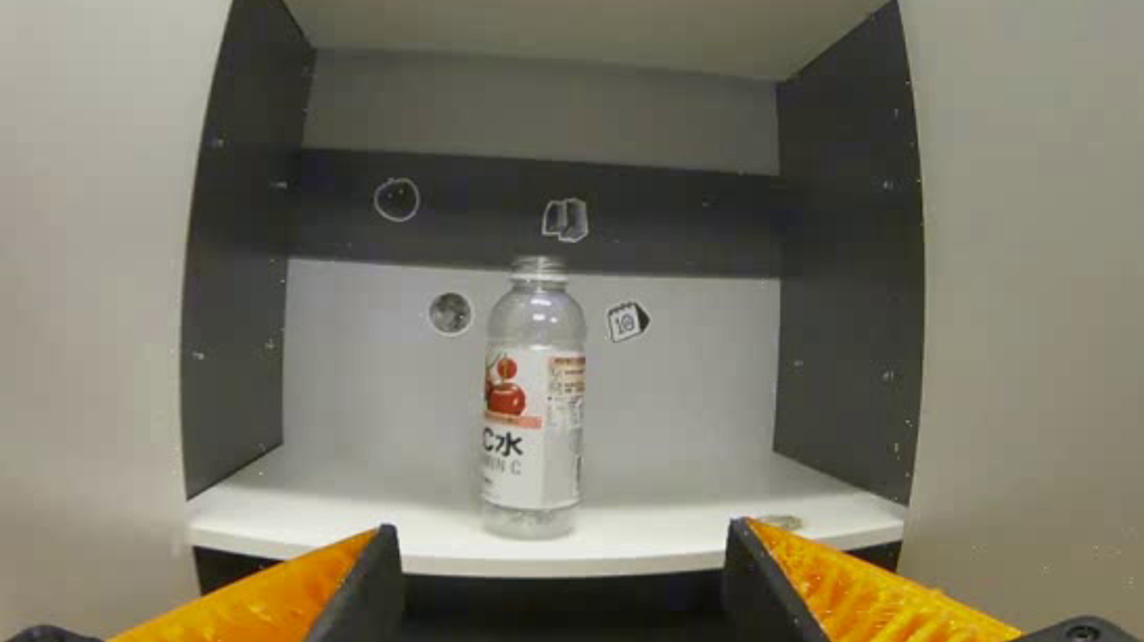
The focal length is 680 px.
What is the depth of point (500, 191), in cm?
60.5
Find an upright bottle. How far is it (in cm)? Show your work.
Pixel: (534, 398)
Edges: (481, 396), (584, 399)
Size in the image = √((584 - 481)² + (399 - 396)²) = 103 px
Real size ≈ 5.8 cm
Depth = focal length · real size / size in the image = 680 · 5.8 / 103 = 38.3 cm
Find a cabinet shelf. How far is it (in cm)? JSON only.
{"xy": [674, 530], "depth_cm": 39.9}
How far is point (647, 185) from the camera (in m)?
0.63
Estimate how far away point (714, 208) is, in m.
0.64
